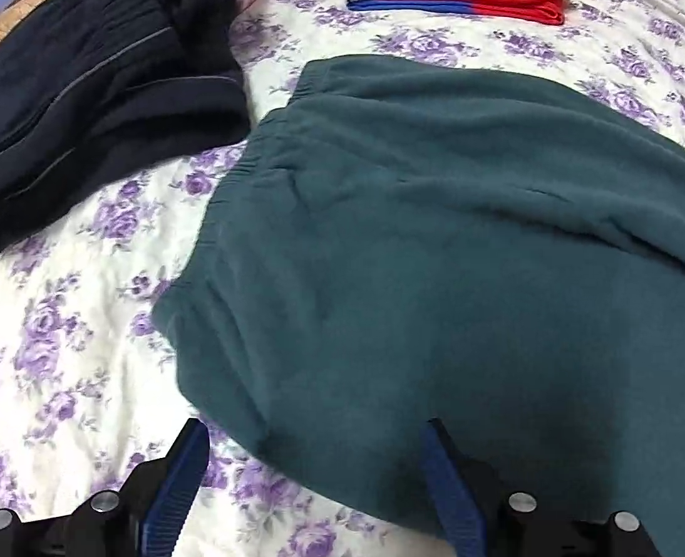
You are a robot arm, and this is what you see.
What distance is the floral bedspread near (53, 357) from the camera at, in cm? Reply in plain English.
About 16.9 cm.
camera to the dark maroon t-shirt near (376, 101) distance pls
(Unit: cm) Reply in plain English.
I don't see a dark maroon t-shirt.
